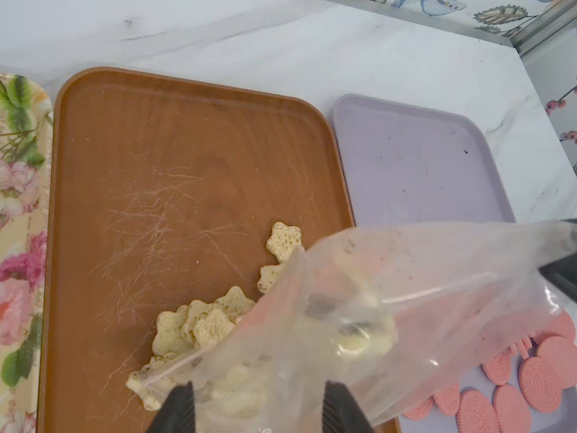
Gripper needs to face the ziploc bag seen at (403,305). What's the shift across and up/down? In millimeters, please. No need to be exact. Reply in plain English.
Needs 38 millimetres to the right and 14 millimetres up to point at the ziploc bag seen at (403,305).

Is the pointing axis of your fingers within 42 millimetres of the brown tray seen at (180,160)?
no

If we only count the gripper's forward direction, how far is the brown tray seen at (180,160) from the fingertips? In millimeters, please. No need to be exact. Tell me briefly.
Close to 200 millimetres.

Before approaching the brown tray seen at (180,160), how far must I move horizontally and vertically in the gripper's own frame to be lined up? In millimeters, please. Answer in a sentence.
The gripper should go 59 millimetres to the left and 25 millimetres down.

